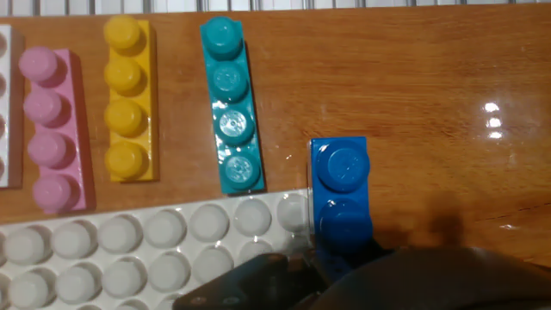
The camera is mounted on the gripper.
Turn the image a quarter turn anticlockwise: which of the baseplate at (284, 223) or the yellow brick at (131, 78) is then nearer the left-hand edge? The yellow brick.
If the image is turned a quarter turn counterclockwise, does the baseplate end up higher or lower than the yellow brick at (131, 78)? Higher.
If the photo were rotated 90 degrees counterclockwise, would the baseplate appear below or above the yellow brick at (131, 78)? Above.
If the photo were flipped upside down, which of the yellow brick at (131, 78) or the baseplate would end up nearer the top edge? The baseplate.
